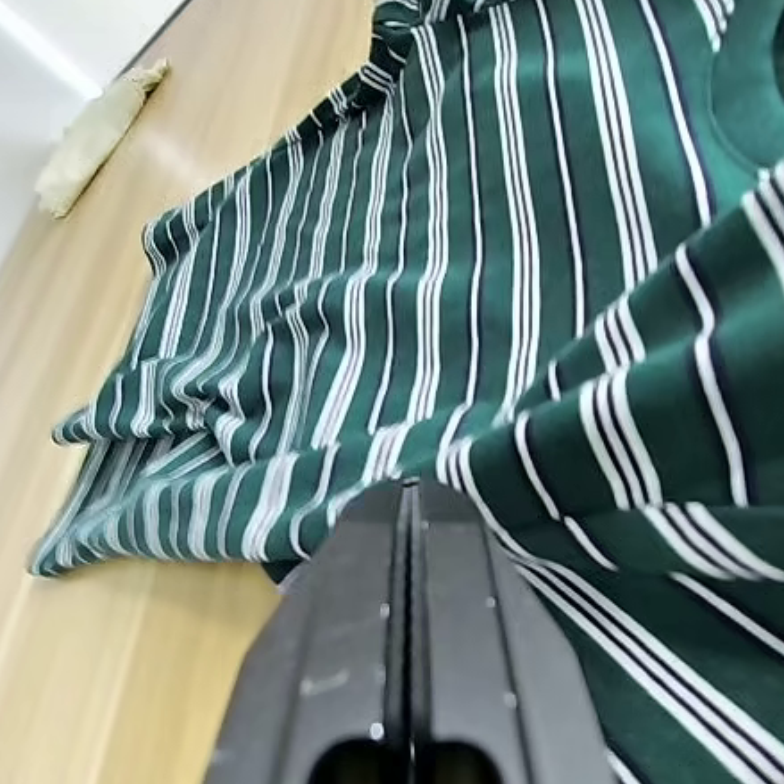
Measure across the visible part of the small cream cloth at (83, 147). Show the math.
Physical size ≈ 20.4 cm
Edge pixels: (39, 208), (142, 68)
Size in the image = √((142 - 39)² + (208 - 68)²) = 174 px
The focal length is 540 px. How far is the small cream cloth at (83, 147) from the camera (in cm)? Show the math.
Depth = focal length × physical size / size in the image = 540 × 20.4 / 174 = 63.3 cm
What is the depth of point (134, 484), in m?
0.26
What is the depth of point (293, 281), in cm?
25.5
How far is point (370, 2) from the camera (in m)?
0.35
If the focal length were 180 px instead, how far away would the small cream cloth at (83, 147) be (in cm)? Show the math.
Depth = focal length × physical size / size in the image = 180 × 20.4 / 174 = 21.1 cm
